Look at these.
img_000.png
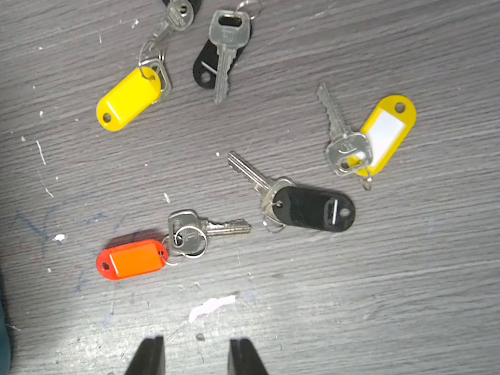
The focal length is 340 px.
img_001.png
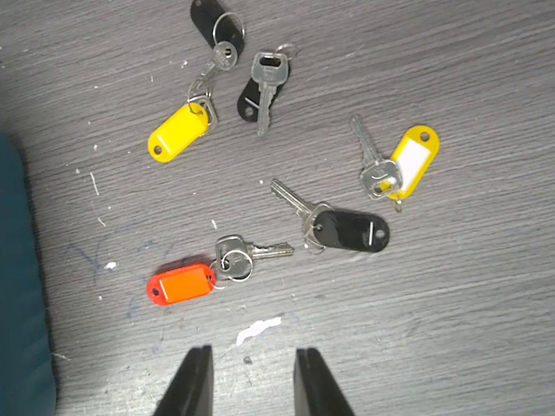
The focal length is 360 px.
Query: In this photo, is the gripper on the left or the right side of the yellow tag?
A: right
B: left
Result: A
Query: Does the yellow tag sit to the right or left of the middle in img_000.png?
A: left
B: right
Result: A
